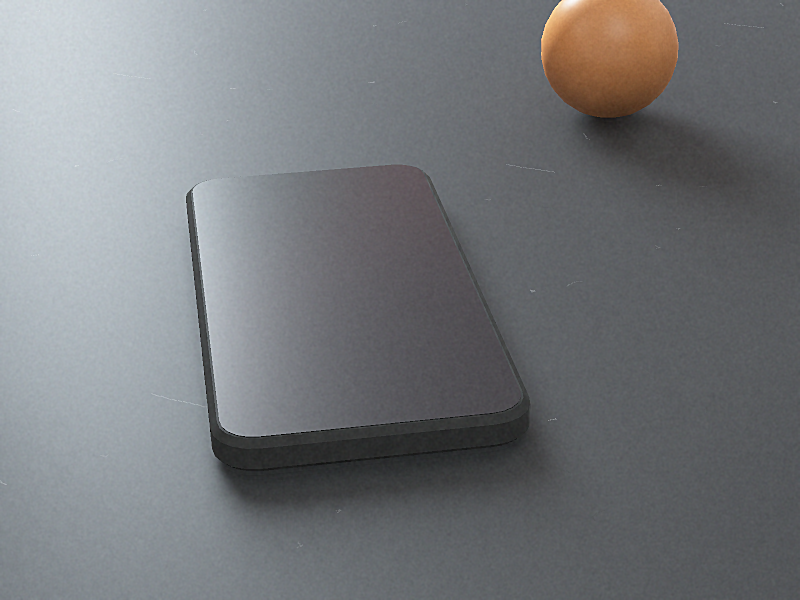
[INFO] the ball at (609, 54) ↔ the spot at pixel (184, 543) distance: 23.6 centimetres
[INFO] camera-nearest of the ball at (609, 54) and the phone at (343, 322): the phone
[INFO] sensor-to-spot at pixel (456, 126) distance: 51.3 centimetres
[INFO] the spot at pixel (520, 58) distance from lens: 57.0 centimetres
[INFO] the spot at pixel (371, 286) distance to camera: 39.7 centimetres
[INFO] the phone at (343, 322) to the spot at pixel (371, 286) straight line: 1.9 centimetres
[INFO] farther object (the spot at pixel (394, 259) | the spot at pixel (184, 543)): the spot at pixel (394, 259)
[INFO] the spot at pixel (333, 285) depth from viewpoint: 39.8 centimetres
